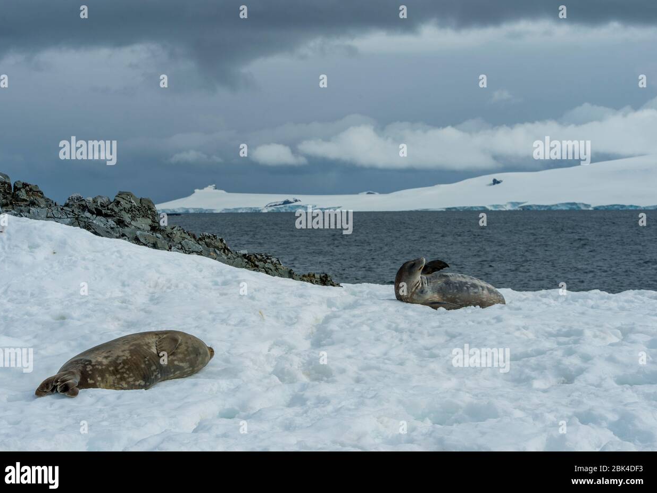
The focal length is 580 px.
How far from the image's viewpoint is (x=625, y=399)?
8179 millimetres

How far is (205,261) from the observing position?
17.4 m

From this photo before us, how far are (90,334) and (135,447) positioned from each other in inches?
215

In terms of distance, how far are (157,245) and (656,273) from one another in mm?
42012

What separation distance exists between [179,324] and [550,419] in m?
7.57

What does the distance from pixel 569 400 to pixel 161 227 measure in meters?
19.0

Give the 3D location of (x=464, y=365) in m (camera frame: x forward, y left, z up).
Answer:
(10.32, -2.43, -2.12)

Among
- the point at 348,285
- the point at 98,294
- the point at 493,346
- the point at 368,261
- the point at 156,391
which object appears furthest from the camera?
the point at 368,261

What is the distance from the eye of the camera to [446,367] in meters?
10.2

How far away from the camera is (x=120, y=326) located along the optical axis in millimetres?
11954

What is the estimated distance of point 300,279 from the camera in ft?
69.2

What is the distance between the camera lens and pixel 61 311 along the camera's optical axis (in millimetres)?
12652

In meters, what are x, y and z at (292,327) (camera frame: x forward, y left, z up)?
(12.55, 0.79, -1.77)

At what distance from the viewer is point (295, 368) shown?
991 centimetres

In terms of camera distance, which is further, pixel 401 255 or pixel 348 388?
pixel 401 255

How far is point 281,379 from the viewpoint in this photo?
969cm

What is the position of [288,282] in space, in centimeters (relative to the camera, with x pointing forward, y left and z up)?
(1710, 118, -107)

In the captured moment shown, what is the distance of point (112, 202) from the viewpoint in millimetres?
24876

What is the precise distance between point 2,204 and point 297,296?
12.2 meters

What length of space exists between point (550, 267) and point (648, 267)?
26.8 feet

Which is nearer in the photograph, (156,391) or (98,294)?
(156,391)

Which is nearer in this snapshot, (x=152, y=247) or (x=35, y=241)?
(x=35, y=241)
